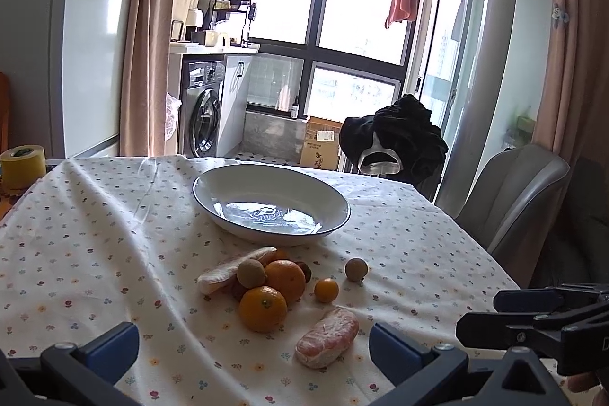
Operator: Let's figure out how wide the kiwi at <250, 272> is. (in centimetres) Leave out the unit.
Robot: 2.6
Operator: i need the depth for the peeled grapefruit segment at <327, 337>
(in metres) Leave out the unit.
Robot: 0.279
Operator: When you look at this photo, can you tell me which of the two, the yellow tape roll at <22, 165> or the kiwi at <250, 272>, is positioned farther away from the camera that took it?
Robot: yellow tape roll
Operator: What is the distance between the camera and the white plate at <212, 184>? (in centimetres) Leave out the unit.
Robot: 48.3
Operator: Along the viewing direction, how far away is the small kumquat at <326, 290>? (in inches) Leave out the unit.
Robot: 13.4
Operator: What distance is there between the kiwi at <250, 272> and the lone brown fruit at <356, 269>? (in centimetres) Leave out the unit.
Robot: 13.5
